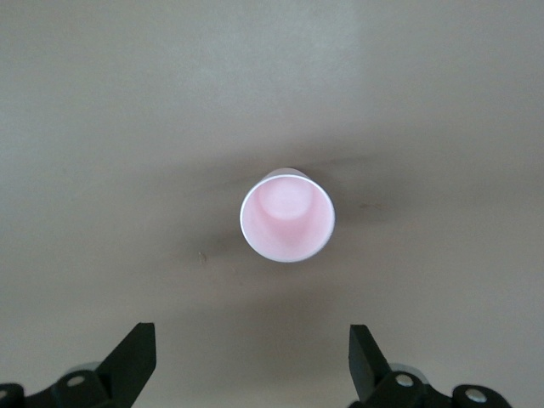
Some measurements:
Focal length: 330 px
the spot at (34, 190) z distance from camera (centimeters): 34.9
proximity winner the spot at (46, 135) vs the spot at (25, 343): spot at (46, 135)
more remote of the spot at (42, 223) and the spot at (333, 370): spot at (333, 370)
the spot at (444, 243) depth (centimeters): 37.0
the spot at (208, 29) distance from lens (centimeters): 30.1
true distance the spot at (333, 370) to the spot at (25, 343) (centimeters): 39.1
